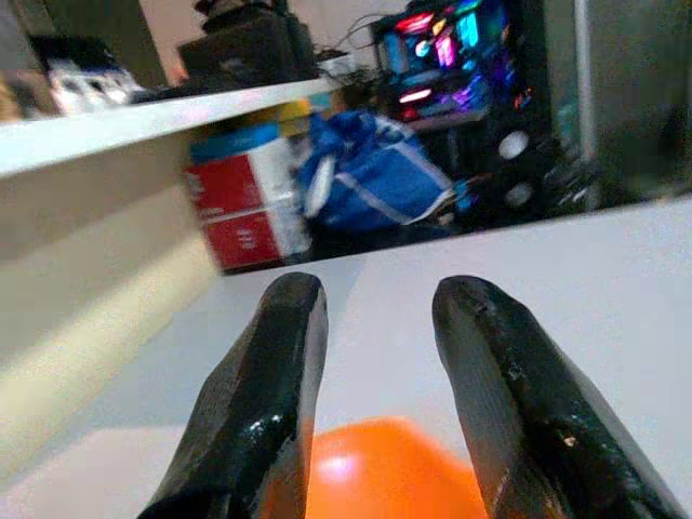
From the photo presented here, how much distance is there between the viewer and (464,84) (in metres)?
1.141

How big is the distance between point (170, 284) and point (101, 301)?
0.509 ft

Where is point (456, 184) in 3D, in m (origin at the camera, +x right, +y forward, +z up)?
(0.243, 0.957, 0.151)

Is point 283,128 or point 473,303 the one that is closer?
point 473,303

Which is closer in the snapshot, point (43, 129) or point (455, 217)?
point (43, 129)

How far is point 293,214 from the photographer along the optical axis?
83.5cm

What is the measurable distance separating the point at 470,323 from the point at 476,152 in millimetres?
947

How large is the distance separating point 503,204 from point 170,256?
689mm

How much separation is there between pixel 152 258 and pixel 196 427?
29.01 inches

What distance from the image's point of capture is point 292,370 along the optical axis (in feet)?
0.214

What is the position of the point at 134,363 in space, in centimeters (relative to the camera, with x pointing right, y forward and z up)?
(-28.7, 59.6, -15.0)

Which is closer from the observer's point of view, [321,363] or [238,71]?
[321,363]

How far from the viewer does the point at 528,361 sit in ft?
0.212

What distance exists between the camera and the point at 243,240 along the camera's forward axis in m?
0.850

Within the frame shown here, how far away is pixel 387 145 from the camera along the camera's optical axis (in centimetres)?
83.9

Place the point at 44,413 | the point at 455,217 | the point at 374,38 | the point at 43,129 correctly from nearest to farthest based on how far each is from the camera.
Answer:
1. the point at 43,129
2. the point at 44,413
3. the point at 455,217
4. the point at 374,38

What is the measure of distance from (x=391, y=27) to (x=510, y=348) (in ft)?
4.029

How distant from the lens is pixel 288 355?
0.221 feet

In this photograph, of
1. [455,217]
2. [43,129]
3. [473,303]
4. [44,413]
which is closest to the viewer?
[473,303]

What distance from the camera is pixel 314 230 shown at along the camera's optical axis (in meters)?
0.873

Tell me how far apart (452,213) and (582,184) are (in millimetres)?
234

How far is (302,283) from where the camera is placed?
9.2 centimetres

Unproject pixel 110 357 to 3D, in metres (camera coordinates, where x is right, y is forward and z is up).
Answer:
(-0.324, 0.605, -0.143)
